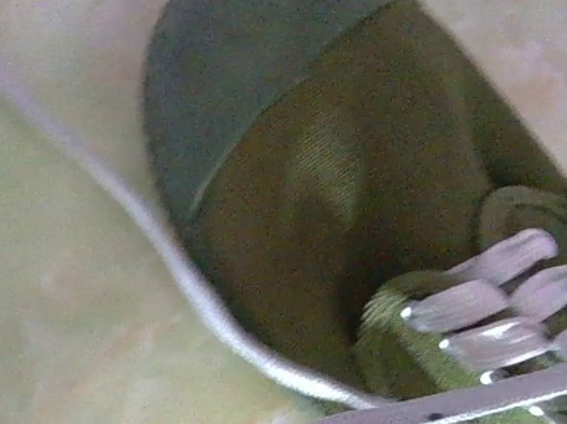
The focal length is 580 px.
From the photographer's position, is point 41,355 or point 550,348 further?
point 41,355

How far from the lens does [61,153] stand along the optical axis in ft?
0.520

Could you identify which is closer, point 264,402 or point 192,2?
point 192,2

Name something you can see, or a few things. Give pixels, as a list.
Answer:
- white lace (451, 415)

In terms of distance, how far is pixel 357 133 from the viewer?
0.143 m

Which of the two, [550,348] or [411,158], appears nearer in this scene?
[550,348]

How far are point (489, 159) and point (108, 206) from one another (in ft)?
0.334

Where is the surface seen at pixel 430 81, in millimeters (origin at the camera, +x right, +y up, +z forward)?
(37, 33, 150)

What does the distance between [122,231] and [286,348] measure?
0.058 metres

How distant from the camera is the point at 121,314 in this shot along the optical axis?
0.509ft

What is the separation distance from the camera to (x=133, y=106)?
0.549 ft

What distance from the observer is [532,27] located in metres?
0.221

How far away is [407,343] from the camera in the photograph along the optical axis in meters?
0.135

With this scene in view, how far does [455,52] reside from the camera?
6.25 inches

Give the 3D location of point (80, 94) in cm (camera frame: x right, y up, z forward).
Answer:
(-5.7, 3.2, 16.3)

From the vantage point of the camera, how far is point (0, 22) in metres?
0.160

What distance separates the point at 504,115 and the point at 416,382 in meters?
0.076

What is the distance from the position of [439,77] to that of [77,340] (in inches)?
4.60
